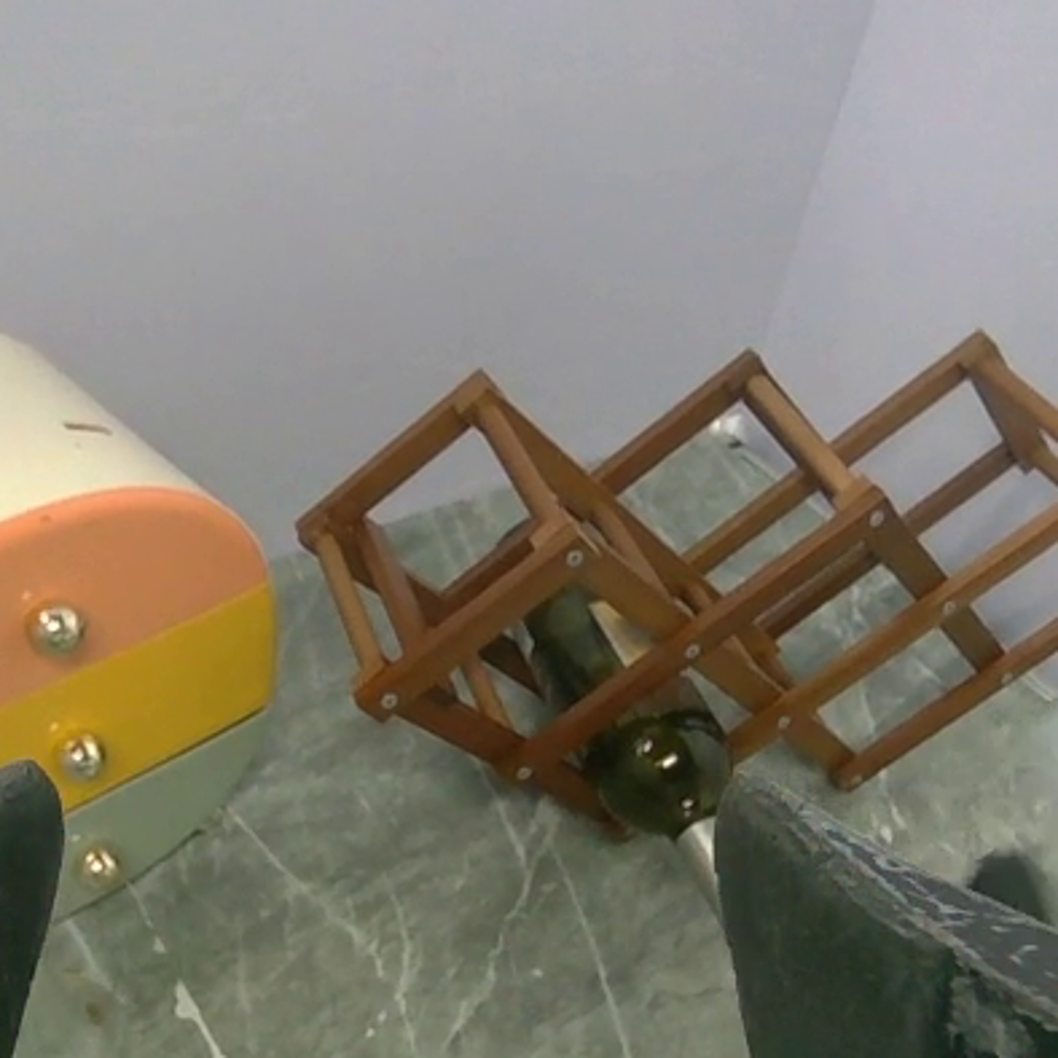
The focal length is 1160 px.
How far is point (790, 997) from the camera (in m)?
0.117
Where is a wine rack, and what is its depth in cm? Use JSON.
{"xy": [430, 669], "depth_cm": 51.1}
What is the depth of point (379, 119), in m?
0.656
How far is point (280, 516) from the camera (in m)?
0.805
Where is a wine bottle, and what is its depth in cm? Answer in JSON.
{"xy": [659, 763], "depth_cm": 58.6}
